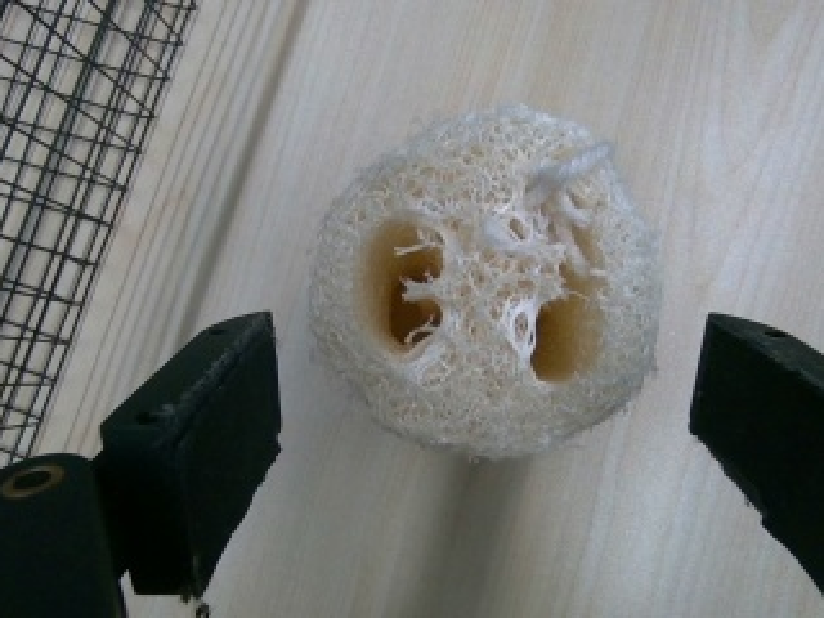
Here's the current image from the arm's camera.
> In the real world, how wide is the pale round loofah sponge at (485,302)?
about 0.057 meters
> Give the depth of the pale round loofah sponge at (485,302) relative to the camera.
about 0.097 meters
